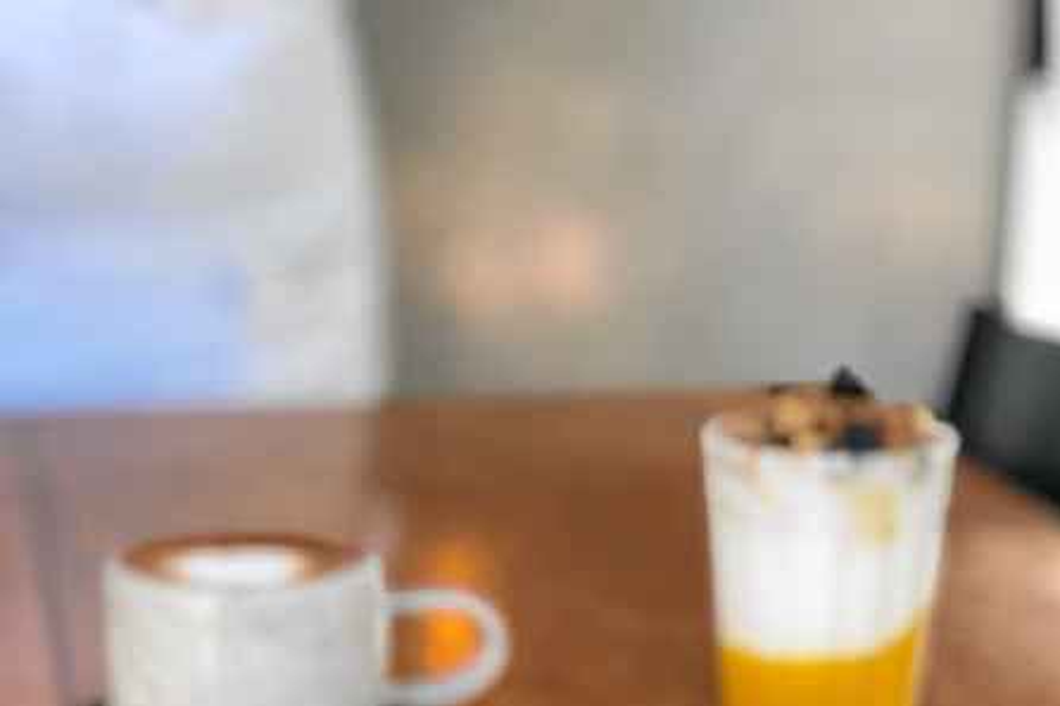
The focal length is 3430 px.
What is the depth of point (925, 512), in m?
1.02
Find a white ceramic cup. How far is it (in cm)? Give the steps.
Pixel: (267, 652)
Opposite edges: (105, 657), (505, 647)
Apparent size = sqrt((505 - 105)**2 + (657 - 647)**2) = 400 px
Physical size ~ 11.9 cm
Distance = focal length * physical size / apparent size = 3430 * 11.9 / 400 = 102.0 cm
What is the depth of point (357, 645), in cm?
103.2
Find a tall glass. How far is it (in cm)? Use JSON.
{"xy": [821, 607], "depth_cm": 102.9}
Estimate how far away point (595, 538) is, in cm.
133.2
